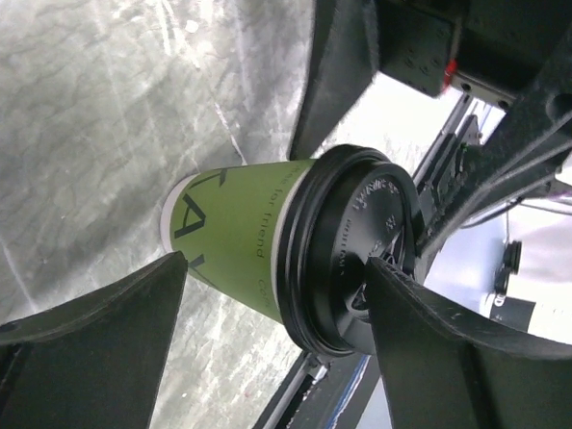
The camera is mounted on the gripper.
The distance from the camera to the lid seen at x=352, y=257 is 0.135 m.
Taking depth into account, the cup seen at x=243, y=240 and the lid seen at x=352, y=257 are 0.045 m apart.
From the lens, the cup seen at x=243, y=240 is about 0.153 m away.
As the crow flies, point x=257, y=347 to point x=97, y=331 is 0.212 m.
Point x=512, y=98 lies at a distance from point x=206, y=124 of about 0.162 m.
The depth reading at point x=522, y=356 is 0.050 m.
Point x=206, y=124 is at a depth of 0.225 m.
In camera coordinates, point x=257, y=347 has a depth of 0.281 m.
